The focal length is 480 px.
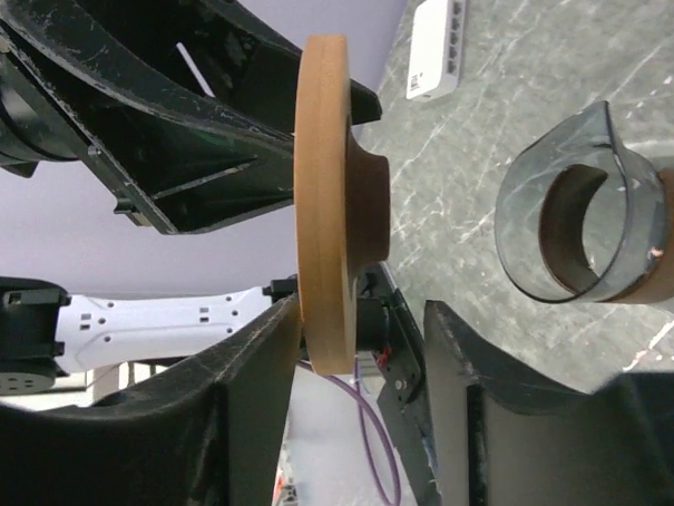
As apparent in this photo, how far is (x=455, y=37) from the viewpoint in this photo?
48.0cm

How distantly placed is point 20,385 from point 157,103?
15.70 inches

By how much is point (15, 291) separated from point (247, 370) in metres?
0.463

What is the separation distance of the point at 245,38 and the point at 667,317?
0.273 meters

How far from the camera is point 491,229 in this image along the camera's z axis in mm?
423

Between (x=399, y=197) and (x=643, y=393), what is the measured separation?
22.31 inches

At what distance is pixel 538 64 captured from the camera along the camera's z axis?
0.379 meters

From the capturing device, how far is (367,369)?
63.3cm

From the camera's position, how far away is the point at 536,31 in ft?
1.258

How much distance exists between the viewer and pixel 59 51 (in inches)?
5.93

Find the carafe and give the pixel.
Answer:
(613, 233)

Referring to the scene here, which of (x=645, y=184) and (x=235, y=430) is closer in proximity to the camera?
(x=235, y=430)

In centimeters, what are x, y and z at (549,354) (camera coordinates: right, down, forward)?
(16.0, 7.7, 35.0)

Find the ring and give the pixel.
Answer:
(323, 183)

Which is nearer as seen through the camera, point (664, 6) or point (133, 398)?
point (133, 398)

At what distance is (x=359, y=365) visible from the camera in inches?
25.61

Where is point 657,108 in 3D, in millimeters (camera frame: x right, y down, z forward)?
(199, -90, 280)

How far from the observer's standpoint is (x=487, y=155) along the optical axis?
17.10 inches
